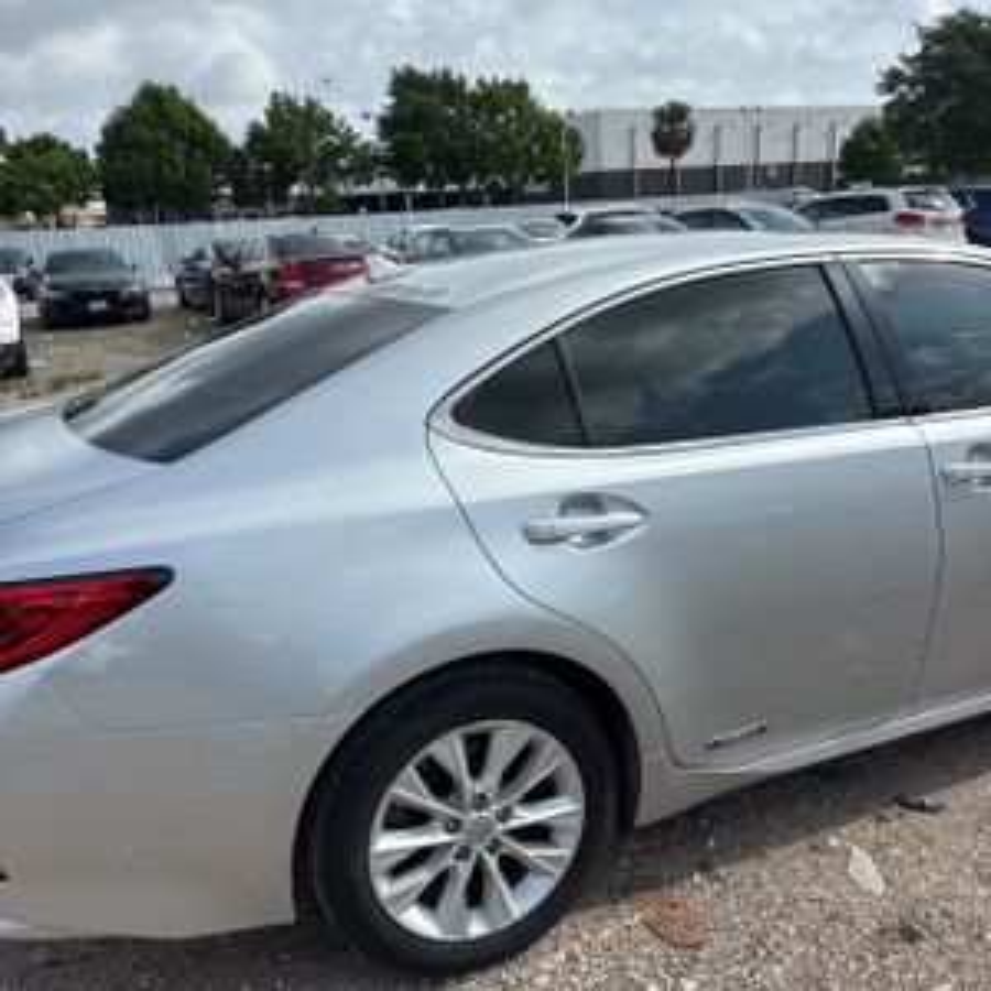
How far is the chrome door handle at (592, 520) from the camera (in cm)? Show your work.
Endpoints: (524, 521), (646, 521)
Physical span ≈ 24.1 cm
Apparent span = 646 − 524 = 122 px
Focal length ≈ 990 px
Distance from the camera = focal length × physical span ÷ apparent span = 990 × 24.1 ÷ 122 = 195.6 cm
